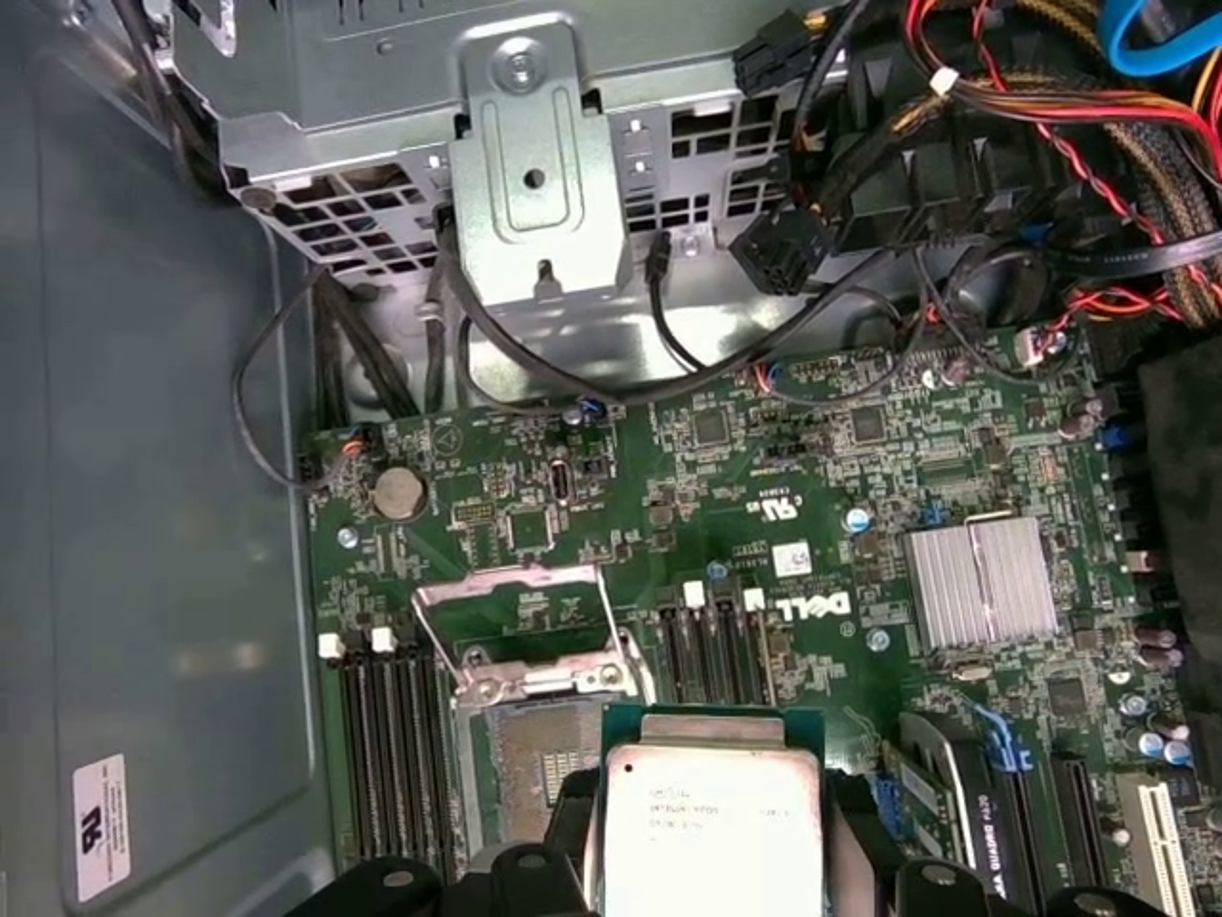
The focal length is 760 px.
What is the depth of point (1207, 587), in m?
0.232
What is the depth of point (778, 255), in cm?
20.3
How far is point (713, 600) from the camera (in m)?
0.271
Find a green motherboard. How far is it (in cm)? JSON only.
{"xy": [760, 539], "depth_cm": 28.3}
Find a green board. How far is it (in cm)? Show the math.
Pixel: (707, 495)
Edge pixels: (454, 414), (1133, 649)
Span in the image = sqrt((1133 - 454)^2 + (649 - 414)^2) = 719 px
Actual span: about 26.4 cm
Depth = focal length * actual span / span in the image = 760 * 26.4 / 719 = 27.9 cm
